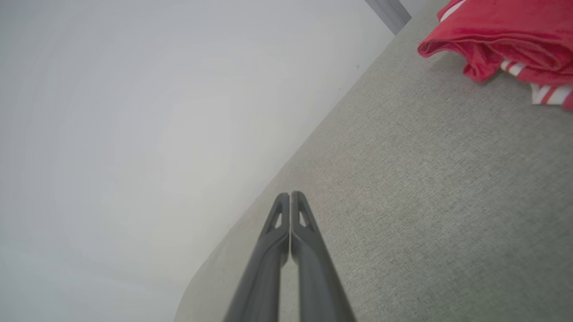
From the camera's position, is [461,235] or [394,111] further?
[394,111]

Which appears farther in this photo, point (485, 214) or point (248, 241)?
point (248, 241)

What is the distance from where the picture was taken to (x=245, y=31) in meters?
0.466

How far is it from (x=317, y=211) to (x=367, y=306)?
0.381ft

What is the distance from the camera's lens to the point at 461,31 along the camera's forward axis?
169mm

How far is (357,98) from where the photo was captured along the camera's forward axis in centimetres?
35.2

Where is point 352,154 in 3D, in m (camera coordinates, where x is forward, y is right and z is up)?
(0.277, 0.084, 0.008)

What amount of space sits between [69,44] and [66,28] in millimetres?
30

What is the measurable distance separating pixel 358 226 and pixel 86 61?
578mm

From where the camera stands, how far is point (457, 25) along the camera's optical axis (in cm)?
17.4

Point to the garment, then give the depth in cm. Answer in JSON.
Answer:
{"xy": [506, 36], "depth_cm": 14.0}

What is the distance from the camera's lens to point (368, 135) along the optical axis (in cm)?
27.0

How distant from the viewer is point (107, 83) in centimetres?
44.9

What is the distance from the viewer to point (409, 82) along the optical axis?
0.264m

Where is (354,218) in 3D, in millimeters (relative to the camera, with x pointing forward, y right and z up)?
(221, 69, -58)

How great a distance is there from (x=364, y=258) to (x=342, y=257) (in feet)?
0.079

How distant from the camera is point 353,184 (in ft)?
0.808

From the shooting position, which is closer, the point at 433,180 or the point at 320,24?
the point at 433,180
